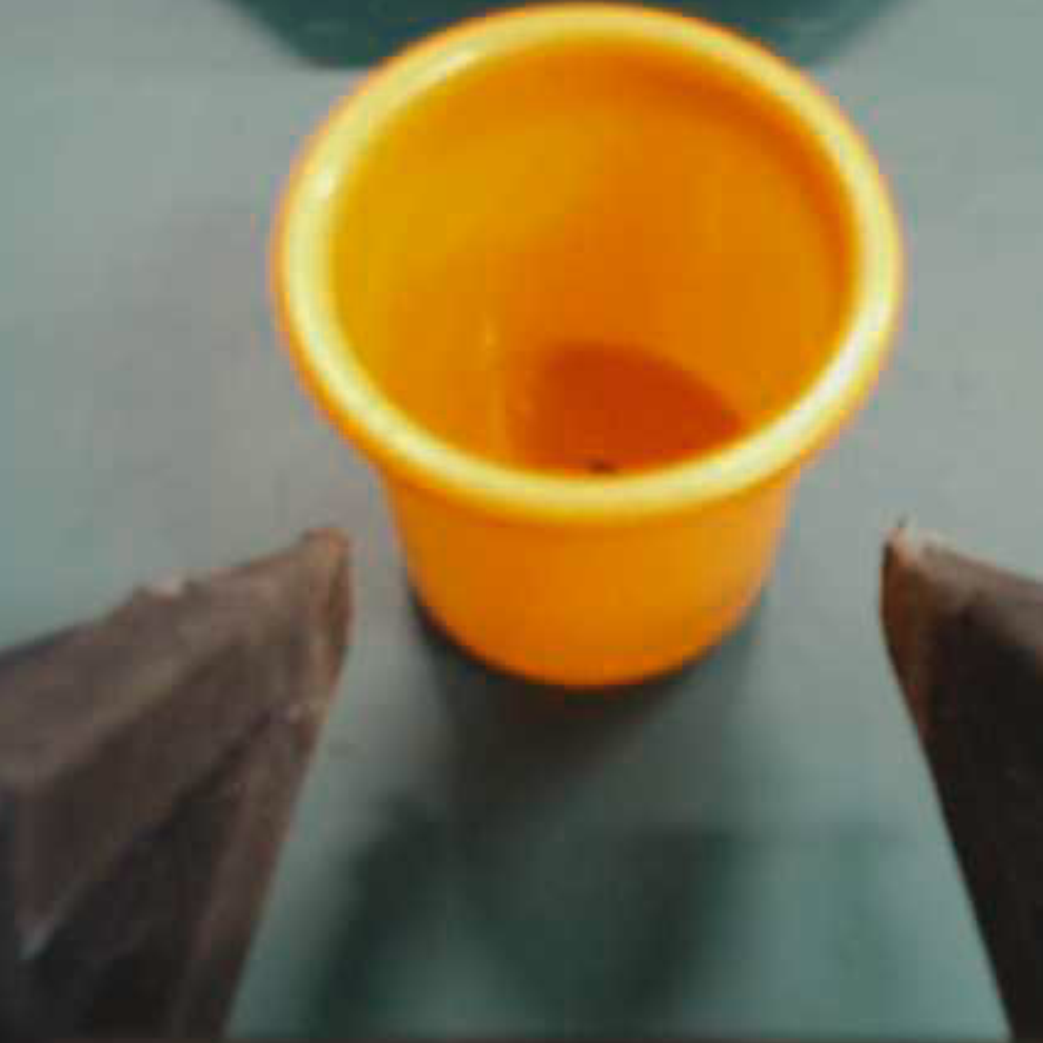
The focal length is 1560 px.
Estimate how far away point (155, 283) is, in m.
0.211
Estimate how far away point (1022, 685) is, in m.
0.115
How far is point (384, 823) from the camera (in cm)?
17.5
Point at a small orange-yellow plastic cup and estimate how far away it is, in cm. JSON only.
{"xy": [587, 330], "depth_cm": 18.4}
